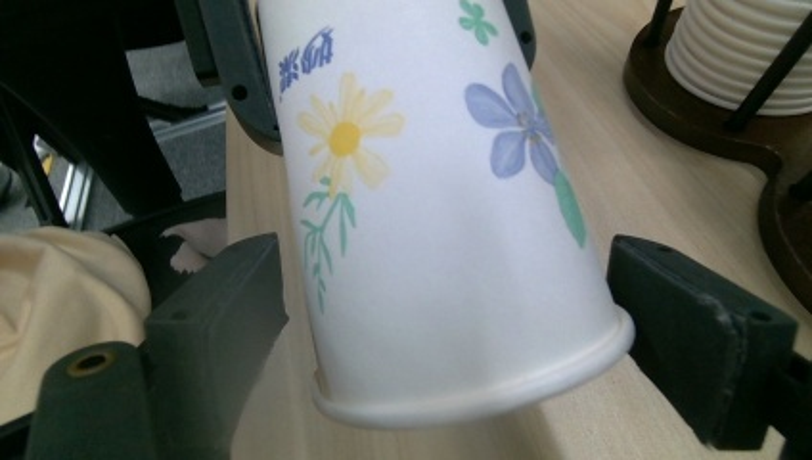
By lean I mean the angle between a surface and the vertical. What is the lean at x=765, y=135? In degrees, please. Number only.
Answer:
86
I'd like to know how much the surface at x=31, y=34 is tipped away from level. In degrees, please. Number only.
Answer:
78
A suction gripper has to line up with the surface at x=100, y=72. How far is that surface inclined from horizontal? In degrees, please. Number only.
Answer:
89
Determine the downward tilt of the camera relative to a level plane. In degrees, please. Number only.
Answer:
57
